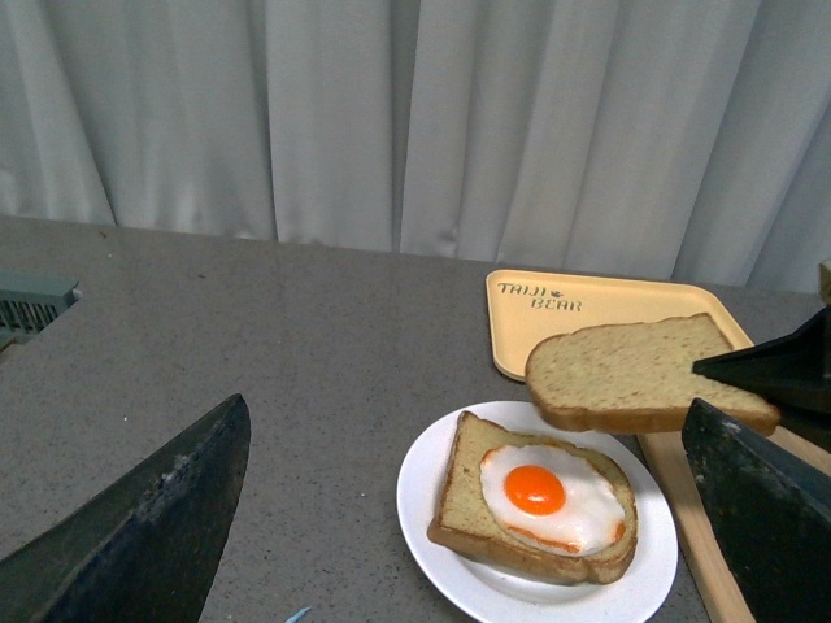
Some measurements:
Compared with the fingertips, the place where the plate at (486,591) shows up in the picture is lower.
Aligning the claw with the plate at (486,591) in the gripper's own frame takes 3.6cm right and 24.0cm down.
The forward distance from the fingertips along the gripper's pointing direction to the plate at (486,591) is 11.7cm.
